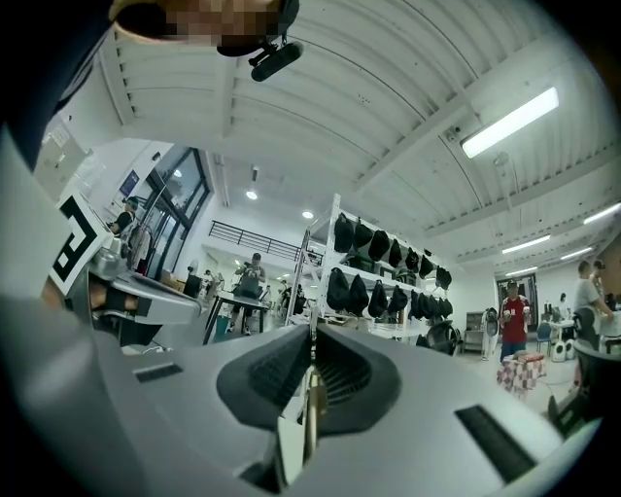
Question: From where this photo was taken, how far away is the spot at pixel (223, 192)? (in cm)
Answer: 602.1 centimetres

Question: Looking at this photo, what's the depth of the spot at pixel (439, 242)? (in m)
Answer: 2.857 metres

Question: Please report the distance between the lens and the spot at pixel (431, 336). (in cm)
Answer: 66.7 centimetres

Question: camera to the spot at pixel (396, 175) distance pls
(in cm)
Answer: 174.5 centimetres

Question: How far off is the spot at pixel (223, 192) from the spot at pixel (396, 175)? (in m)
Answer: 6.954 metres

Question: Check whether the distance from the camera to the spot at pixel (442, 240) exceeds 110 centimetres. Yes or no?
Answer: Yes

